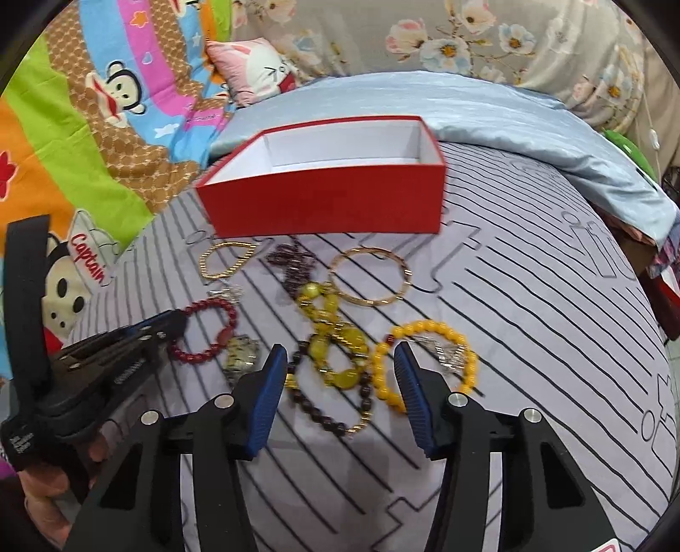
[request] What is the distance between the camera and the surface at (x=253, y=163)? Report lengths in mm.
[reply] 316
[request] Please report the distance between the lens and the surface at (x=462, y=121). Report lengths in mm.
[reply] 364
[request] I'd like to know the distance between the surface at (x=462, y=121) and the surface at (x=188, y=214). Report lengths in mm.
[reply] 470
